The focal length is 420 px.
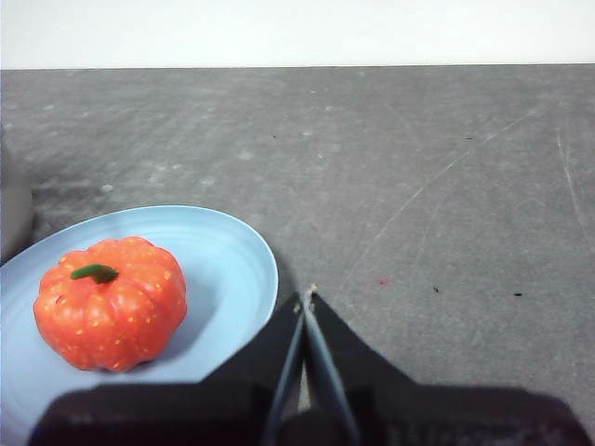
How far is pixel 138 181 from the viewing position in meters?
0.43

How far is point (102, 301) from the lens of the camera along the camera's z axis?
222mm

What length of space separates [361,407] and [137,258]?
0.21m

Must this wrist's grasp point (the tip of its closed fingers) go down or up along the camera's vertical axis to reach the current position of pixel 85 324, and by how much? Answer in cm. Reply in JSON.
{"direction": "down", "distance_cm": 2.7}

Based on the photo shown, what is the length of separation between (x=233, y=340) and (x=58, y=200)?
26.3cm

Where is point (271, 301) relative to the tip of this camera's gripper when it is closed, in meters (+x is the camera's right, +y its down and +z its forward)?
(-0.022, 0.025, 0.132)

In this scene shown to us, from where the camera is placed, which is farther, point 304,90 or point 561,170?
point 304,90

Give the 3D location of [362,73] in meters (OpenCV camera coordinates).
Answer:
(0.092, -0.240, 0.682)

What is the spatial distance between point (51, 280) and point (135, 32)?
25.80 inches

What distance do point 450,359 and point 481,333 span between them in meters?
0.03

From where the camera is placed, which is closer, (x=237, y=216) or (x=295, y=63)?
(x=237, y=216)

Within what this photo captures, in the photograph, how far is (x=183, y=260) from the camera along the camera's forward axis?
1.064 feet

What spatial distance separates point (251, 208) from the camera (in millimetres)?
382

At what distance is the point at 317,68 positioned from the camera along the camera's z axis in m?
0.72

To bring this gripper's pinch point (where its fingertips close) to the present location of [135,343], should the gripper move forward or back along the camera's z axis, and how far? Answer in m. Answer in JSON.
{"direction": "forward", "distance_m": 0.092}

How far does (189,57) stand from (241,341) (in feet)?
2.12

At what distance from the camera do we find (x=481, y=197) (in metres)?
0.37

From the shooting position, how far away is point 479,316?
0.27 meters

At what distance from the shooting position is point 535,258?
0.31 meters

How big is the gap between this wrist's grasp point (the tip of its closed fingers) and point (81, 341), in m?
0.15

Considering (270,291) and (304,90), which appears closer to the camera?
(270,291)

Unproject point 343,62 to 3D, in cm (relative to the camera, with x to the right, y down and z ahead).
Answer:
(6.6, -27.4, 72.3)

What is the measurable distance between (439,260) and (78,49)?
78.5 centimetres

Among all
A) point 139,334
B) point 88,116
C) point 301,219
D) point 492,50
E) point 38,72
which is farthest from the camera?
point 38,72

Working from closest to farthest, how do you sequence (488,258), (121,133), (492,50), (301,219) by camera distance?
(488,258)
(301,219)
(121,133)
(492,50)

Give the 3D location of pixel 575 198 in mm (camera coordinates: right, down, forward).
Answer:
(233, -20, 364)

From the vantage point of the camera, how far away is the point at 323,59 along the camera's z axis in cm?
72.5
